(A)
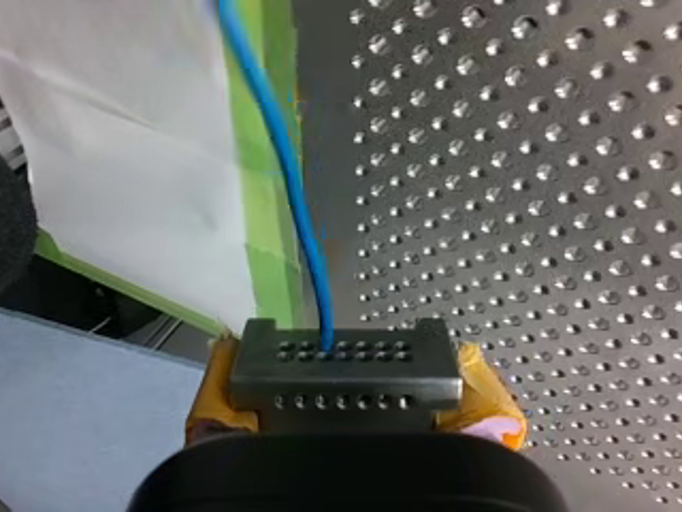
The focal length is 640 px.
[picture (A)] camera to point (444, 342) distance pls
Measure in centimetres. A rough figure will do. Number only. 12
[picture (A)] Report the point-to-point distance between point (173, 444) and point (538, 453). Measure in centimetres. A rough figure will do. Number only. 37
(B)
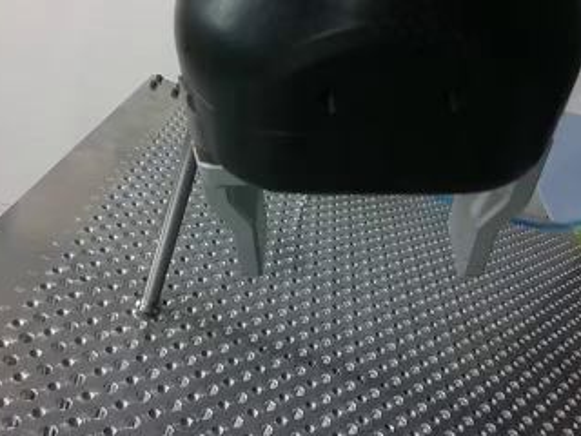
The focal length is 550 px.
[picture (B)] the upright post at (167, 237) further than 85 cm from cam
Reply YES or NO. NO
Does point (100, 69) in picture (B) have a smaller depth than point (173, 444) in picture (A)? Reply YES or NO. NO
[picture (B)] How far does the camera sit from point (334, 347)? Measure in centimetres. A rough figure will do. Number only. 44
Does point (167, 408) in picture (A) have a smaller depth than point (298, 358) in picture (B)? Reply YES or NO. NO
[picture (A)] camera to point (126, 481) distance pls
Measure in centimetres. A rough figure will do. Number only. 71
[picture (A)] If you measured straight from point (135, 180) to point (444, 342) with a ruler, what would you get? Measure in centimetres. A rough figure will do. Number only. 39
